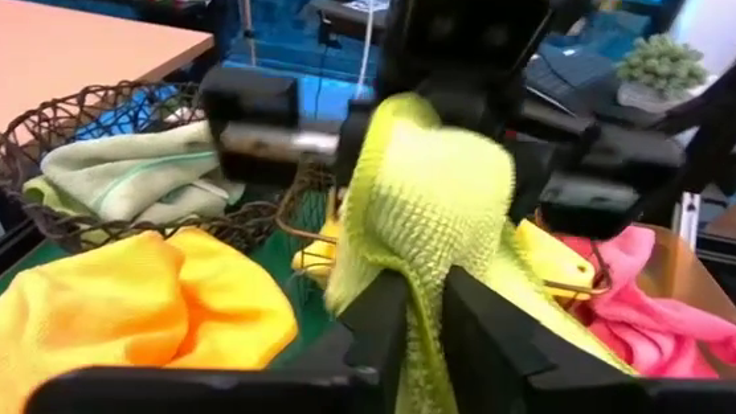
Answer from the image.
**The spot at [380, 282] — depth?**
9.4 centimeters, roughly.

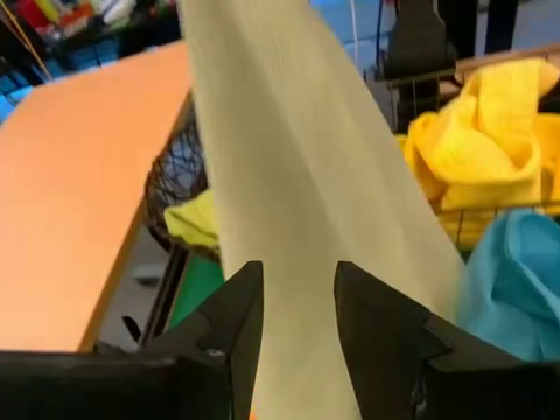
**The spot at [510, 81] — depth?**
40.8 centimeters, roughly.

